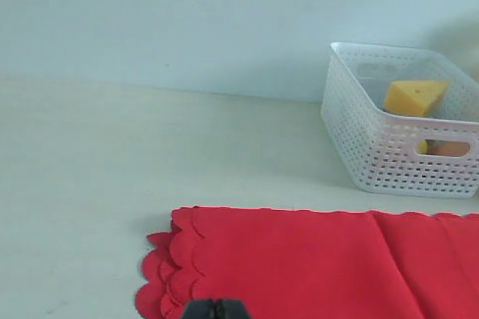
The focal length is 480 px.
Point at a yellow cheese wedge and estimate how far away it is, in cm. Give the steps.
Position in the image: (409, 97)
Edges: (386, 98), (443, 98)
Size in the image = 443 - 386 = 57 px
Physical size ~ 6.0 cm
Distance = focal length * physical size / size in the image = 480 * 6.0 / 57 = 50.5 cm
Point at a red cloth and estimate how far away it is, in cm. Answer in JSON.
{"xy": [395, 315], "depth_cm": 35.1}
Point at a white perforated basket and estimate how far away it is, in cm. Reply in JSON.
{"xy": [375, 141], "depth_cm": 46.5}
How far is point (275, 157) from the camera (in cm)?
54.0
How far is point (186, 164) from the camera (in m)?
0.509
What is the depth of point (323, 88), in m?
0.667
